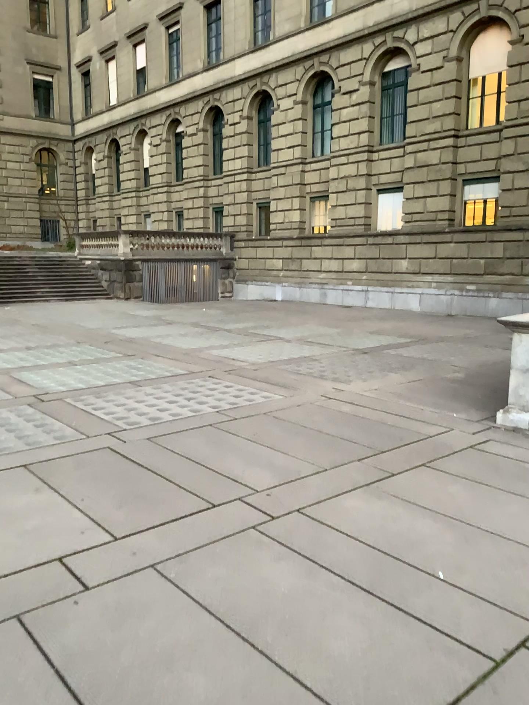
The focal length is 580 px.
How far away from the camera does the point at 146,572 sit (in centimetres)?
321

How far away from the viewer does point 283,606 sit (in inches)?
115

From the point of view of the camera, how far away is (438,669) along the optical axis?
247 cm

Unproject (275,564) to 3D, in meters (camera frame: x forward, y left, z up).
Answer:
(3.32, -0.07, -1.25)

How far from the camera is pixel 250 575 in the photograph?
3199 mm

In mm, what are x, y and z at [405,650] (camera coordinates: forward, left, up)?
(2598, -629, -1356)

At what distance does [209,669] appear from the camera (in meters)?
2.45

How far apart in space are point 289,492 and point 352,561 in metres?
1.03

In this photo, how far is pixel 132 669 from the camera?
8.03 ft

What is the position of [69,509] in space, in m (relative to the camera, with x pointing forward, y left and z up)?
(3.99, 1.33, -1.12)

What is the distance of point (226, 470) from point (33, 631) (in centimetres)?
222

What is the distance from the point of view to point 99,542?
3.55 meters

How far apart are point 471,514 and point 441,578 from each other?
897mm

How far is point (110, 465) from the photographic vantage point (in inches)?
189

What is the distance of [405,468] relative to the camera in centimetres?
481
